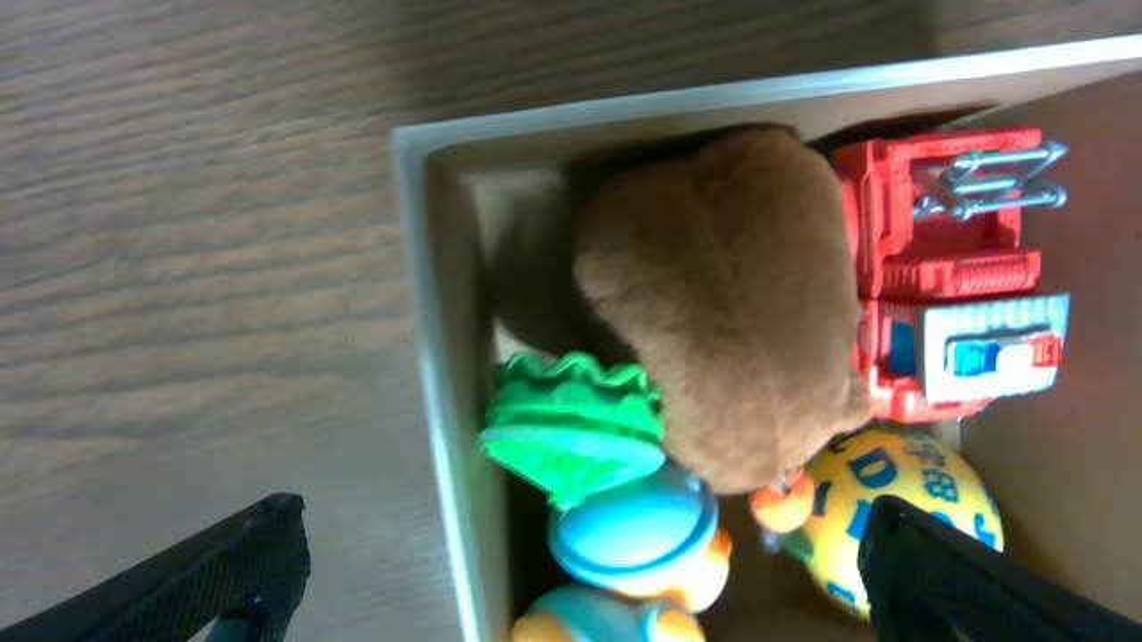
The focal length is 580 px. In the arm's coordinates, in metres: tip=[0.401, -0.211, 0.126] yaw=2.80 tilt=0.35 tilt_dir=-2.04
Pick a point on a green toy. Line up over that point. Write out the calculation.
Green toy: at (573, 434)
Spot straight below the gripper: (562, 438)
Gap right in the image ≈ 0.003 m
Gap up in the image ≈ 0.001 m
Image right, in the arm's axes = (cos(yaw), sin(yaw)) = (cos(2.80), sin(2.80)) = (-0.942, 0.335)
Image up, in the arm's axes = (-sin(yaw), cos(yaw)) = (-0.335, -0.942)
Move = gap right × image right + gap up × image up = 0.003 × (-0.942, 0.335) + 0.001 × (-0.335, -0.942) = (-0.003, 0.000) m
Target = tip + move = (0.401, -0.211) + (-0.003, 0.000) = (0.398, -0.211) m
Length of the move = √((-0.003)² + 0.000²) = 0.003 m
Already lined up (within 0.02 m)? 0.003 < 0.02, so yes
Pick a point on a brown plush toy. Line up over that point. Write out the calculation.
Brown plush toy: at (716, 277)
Spot straight below the gripper: (562, 438)
Gap right in the image ≈ 0.038 m
Gap up in the image ≈ 0.040 m
Image right, in the arm's axes = (cos(yaw), sin(yaw)) = (cos(2.80), sin(2.80)) = (-0.942, 0.335)
Image up, in the arm's axes = (-sin(yaw), cos(yaw)) = (-0.335, -0.942)
Move = gap right × image right + gap up × image up = 0.038 × (-0.942, 0.335) + 0.040 × (-0.335, -0.942) = (-0.049, -0.025) m
Target = tip + move = (0.401, -0.211) + (-0.049, -0.025) = (0.352, -0.236) m
Length of the move = √((-0.049)² + (-0.025)²) = 0.055 m
Already lined up (within 0.02 m)? 0.055 ≥ 0.02, so no
